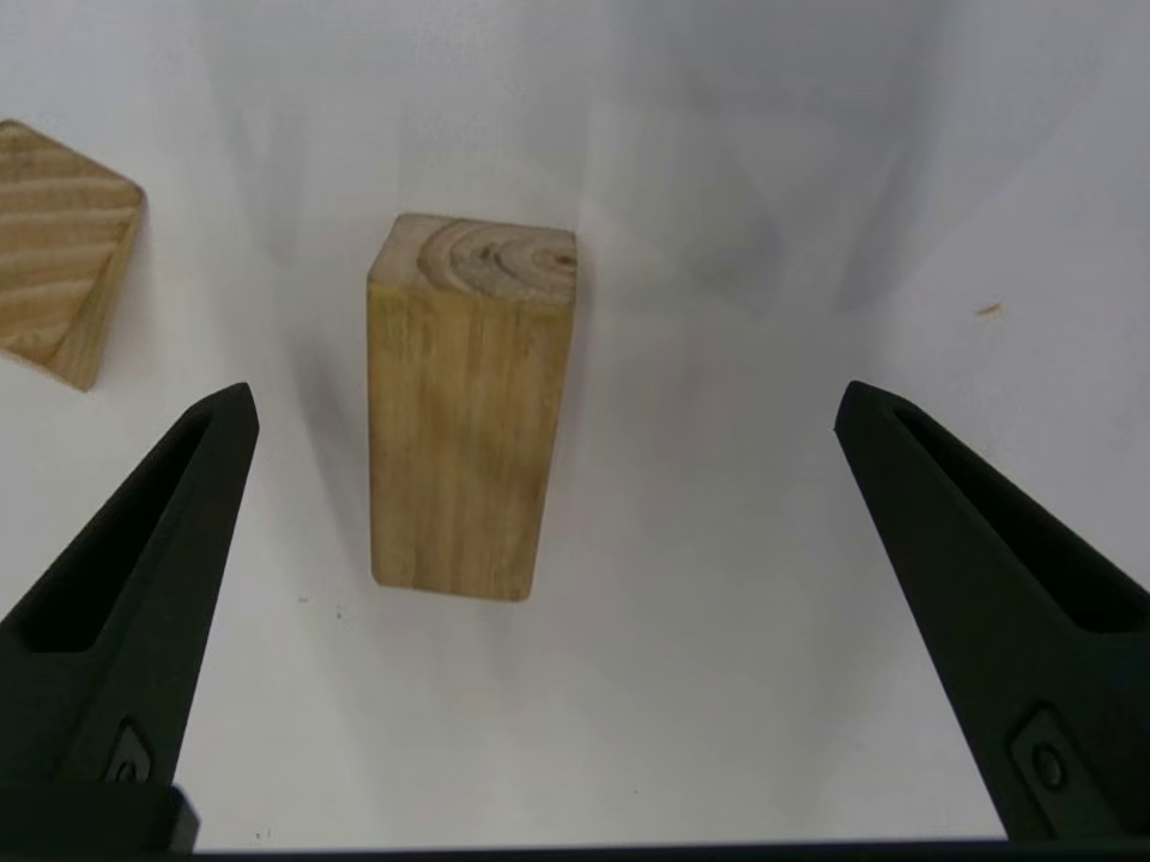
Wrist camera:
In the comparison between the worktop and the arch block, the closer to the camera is the arch block.
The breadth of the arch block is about 29 millimeters.
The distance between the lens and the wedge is 124 millimeters.
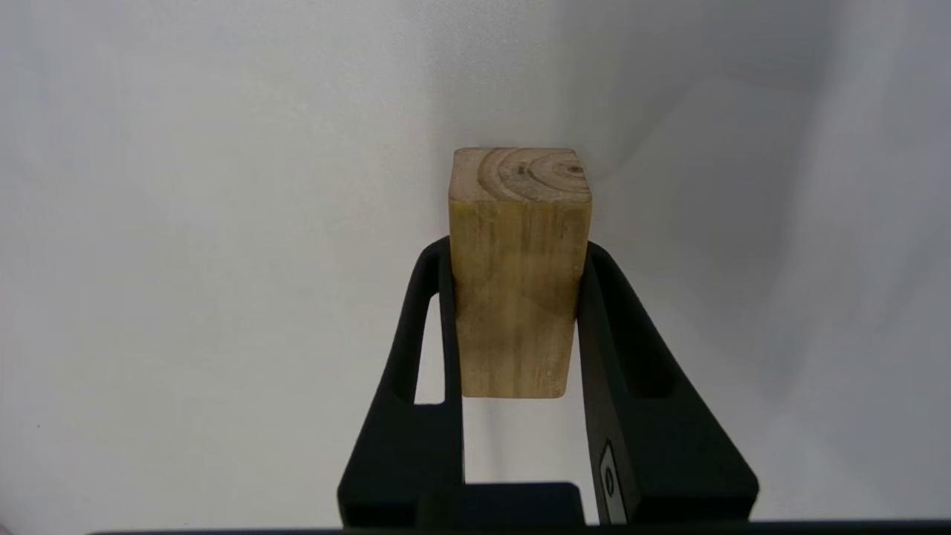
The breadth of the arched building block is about 28 millimeters.
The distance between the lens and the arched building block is 107 millimeters.
